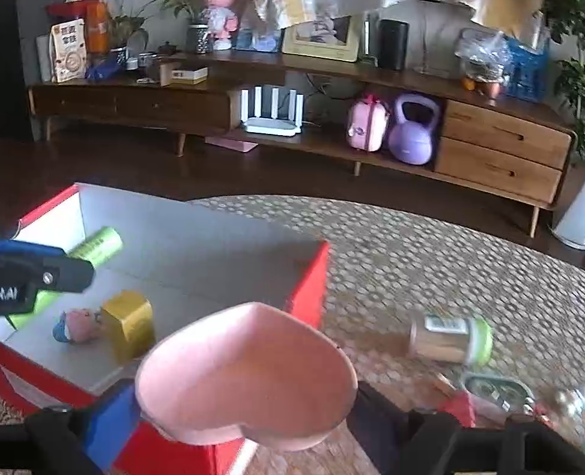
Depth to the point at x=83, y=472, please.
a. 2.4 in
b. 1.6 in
a. 2.4 in
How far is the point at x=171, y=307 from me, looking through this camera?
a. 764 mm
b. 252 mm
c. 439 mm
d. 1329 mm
c. 439 mm
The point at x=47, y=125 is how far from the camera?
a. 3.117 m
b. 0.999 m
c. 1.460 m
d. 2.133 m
d. 2.133 m
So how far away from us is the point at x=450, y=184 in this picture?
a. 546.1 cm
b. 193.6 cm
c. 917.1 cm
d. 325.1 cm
b. 193.6 cm
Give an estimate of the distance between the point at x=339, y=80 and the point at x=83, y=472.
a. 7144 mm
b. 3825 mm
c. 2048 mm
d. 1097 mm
c. 2048 mm
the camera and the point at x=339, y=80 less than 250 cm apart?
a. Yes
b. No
a. Yes
